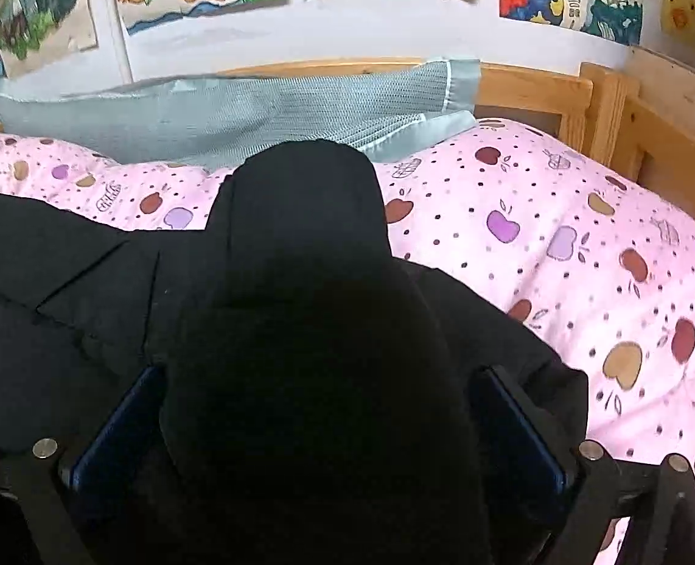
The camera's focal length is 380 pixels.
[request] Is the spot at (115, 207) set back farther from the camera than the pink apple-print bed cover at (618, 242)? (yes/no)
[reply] yes
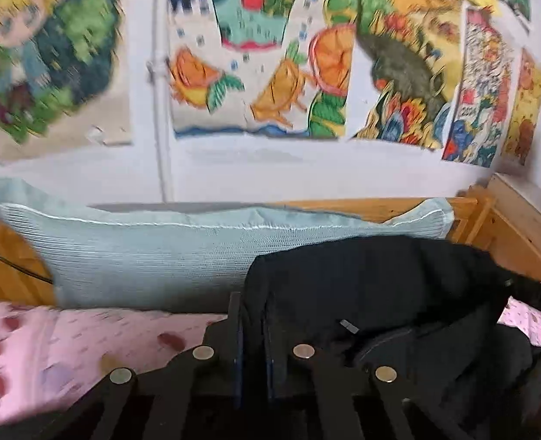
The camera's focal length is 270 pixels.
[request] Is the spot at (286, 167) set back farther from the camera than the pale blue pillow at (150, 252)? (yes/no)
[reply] yes
